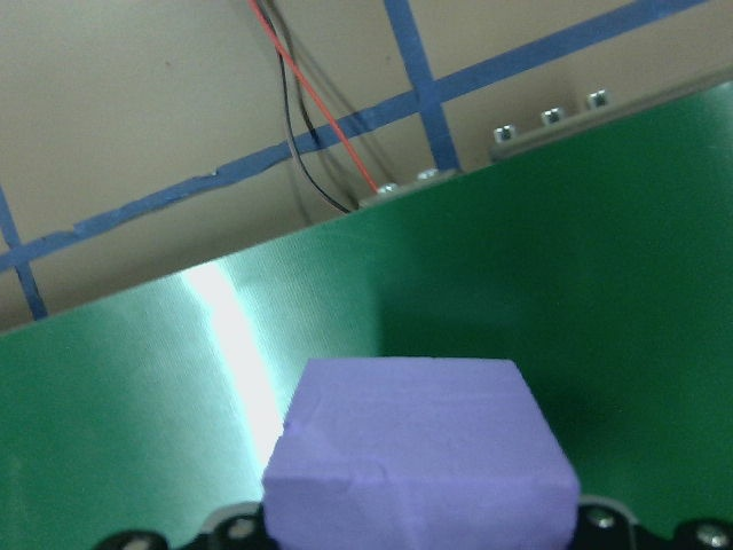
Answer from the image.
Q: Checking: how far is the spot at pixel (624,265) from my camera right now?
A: about 16.6 centimeters
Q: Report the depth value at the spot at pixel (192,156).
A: about 26.2 centimeters
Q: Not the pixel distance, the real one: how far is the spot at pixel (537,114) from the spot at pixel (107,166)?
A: about 21.3 centimeters
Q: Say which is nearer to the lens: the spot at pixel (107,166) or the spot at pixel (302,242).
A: the spot at pixel (302,242)
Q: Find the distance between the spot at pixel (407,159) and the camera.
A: about 24.3 centimeters
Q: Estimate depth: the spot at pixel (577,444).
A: about 17.8 centimeters
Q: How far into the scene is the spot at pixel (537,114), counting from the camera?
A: about 22.7 centimeters
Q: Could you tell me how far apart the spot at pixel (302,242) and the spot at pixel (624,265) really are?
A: about 10.6 centimeters
